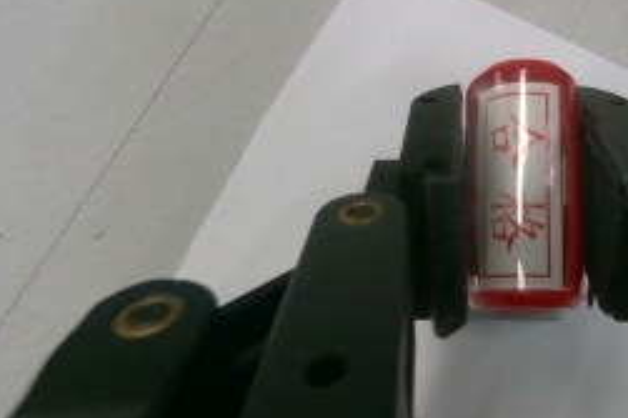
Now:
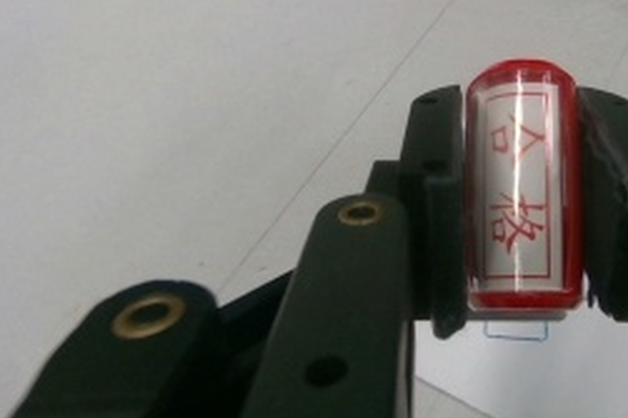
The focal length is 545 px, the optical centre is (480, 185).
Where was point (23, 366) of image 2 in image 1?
out of view
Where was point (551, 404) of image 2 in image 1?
[565, 417]
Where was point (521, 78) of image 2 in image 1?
moved
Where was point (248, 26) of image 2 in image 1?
out of view
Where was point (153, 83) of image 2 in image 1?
out of view
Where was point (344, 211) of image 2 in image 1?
on the gripper
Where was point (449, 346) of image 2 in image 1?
hidden
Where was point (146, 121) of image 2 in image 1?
out of view
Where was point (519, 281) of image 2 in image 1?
moved
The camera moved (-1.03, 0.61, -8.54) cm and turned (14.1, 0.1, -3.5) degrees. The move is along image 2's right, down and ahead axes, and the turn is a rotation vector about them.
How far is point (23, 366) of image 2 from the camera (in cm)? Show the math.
In image 1: out of view, so can't triangulate
Depth by eye ~ 18.9 cm
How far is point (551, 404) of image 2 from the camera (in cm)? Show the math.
In image 1: (565, 417)
Lens distortion: small
Corrected for the turn = (565, 417) rotated by (-14.1, -0.1, 3.5) degrees = (556, 604)
Shift in y = 604 - 404 = 200 px
Pixels from centre = 604 - 185 = 419 px
Depth = (focal length * move down - pixels from centre * move ahead) / shift = (545 * 0.61 - 419 * (-8.54)) / 200 = (332.45 - (-3578.26)) / 200 = 3910.71 / 200 = 19.6 cm
